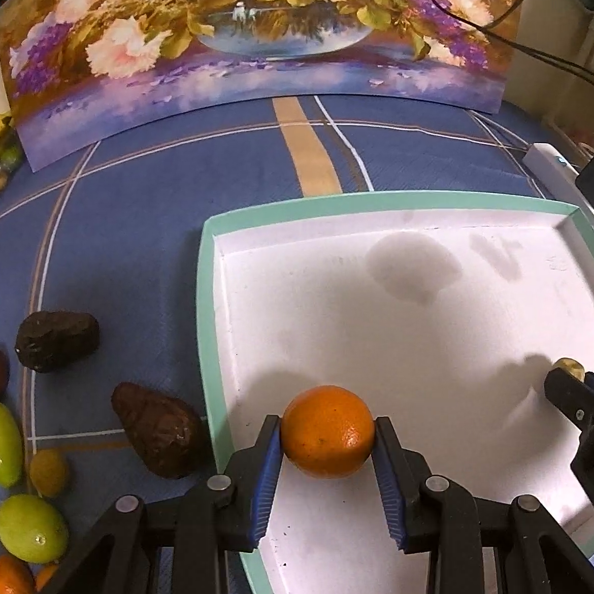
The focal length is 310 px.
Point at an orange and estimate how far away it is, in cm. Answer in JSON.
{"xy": [328, 427], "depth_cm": 10.1}
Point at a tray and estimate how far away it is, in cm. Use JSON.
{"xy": [432, 303], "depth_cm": 16.3}
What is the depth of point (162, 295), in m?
0.15
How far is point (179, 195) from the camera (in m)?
0.18
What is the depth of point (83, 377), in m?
0.13
